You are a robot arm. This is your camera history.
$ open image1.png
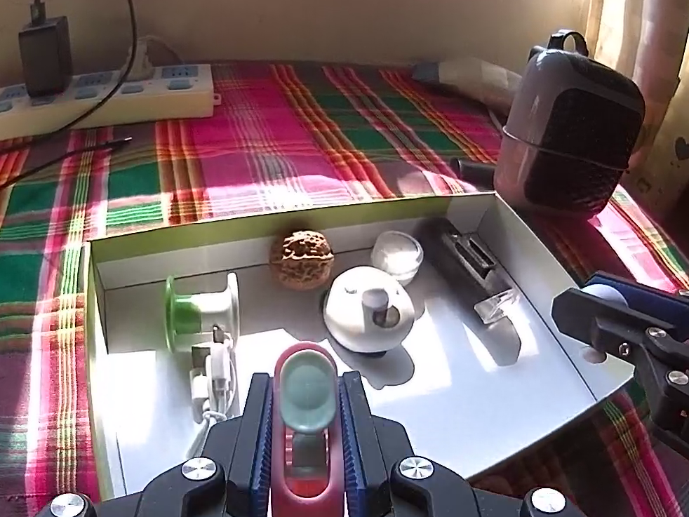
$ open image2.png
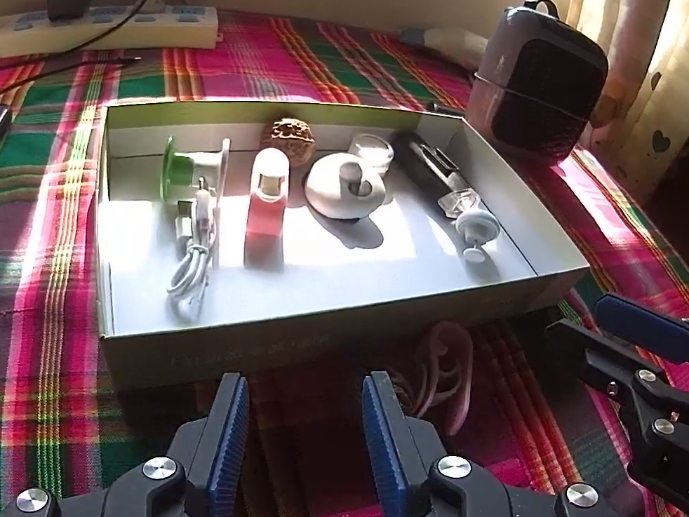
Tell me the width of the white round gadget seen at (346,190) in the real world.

4 cm

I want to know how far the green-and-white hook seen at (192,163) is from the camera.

20 cm

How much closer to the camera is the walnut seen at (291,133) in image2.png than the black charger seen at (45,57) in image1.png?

5 cm

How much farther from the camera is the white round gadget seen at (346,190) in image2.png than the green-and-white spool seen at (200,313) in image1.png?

5 cm

